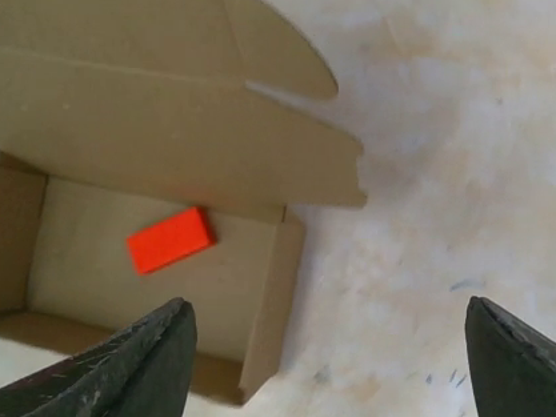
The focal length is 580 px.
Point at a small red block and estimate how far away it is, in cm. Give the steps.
Location: (174, 237)
Opposite edges: (132, 257), (206, 224)
Apparent size = √((206 − 132)² + (257 − 224)²) = 81 px
Physical size ≈ 5.1 cm
Depth = focal length × physical size ÷ apparent size = 580 × 5.1 ÷ 81 = 36.5 cm
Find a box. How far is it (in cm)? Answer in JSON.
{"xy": [96, 68], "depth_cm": 23.3}
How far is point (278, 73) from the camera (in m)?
0.205
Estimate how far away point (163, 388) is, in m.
0.119
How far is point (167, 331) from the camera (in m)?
0.121
